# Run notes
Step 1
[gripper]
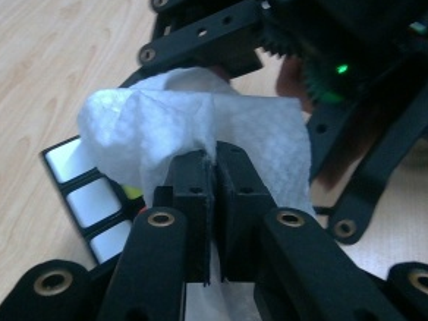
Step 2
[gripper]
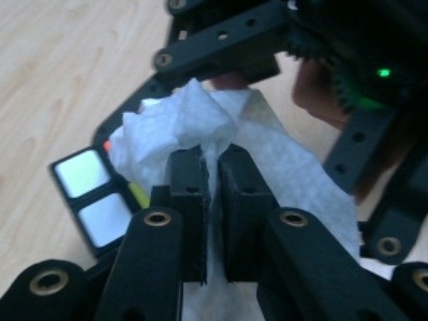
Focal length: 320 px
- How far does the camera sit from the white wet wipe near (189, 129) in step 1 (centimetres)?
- 9.8 cm.
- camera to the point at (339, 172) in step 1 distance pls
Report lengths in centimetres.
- 11.1 cm.
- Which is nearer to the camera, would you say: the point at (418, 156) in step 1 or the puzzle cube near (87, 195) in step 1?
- The puzzle cube near (87, 195) in step 1.
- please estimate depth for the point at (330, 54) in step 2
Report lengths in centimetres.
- 10.5 cm.
